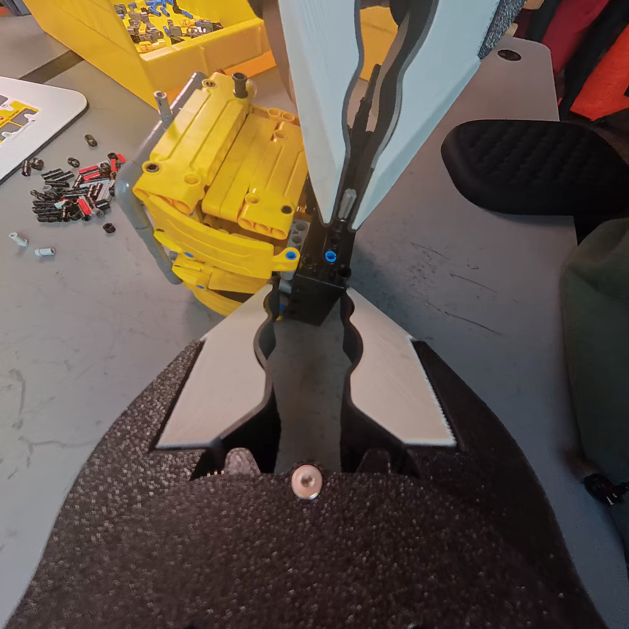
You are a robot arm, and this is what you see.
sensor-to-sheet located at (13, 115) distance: 25.7cm
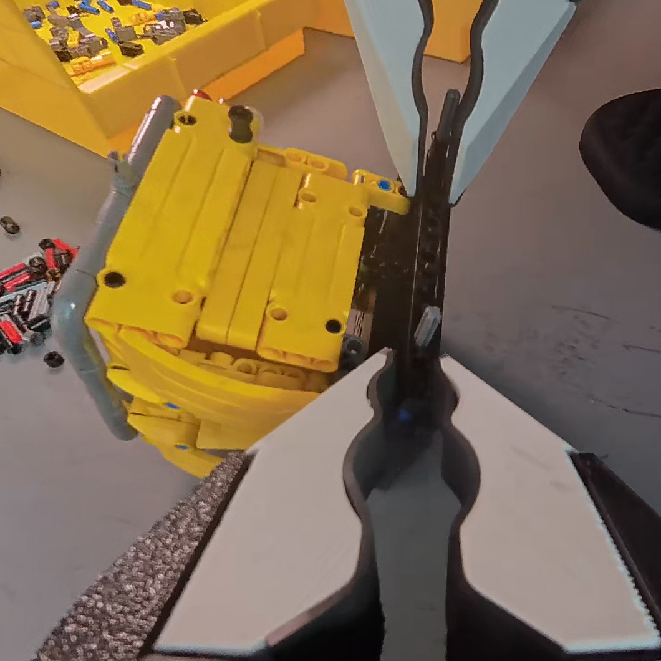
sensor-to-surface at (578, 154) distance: 32.5cm
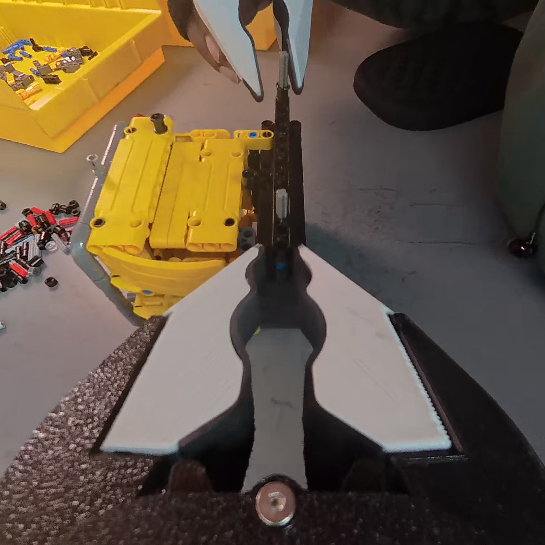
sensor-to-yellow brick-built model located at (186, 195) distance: 17.5cm
